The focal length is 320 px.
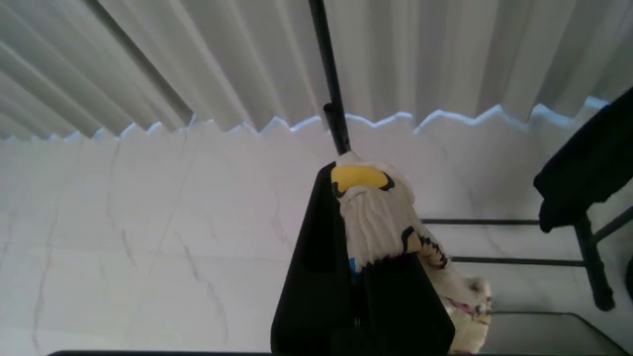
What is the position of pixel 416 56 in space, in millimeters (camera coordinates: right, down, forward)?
(371, -443, 1153)

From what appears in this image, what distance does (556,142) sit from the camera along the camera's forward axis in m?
1.227

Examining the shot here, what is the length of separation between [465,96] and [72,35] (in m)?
1.635

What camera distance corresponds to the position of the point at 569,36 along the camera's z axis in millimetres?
1010

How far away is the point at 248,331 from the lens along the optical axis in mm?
1158

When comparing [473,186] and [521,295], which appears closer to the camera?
[521,295]

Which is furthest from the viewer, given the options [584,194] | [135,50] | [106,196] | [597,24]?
[106,196]

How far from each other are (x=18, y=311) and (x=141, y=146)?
92.0cm

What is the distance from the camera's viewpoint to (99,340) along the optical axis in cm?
126.5

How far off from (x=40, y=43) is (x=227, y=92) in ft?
2.720

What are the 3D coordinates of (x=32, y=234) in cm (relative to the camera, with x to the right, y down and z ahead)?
(-144.2, 28.2, 162.8)

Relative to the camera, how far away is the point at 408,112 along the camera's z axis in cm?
141.4

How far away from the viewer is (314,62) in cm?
126.1

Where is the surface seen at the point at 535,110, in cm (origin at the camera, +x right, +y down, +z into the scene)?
(90.9, -28.5, 130.3)

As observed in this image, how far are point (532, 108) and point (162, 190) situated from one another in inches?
65.07

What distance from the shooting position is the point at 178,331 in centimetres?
121.0

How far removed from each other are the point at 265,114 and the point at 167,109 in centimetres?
52.1

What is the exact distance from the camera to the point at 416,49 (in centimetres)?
113.1

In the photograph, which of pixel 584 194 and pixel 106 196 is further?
pixel 106 196

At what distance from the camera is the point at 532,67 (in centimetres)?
112.6

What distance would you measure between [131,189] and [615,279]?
77.72 inches

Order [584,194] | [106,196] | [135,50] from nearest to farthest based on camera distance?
[584,194], [135,50], [106,196]

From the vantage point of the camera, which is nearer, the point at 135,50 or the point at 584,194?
the point at 584,194
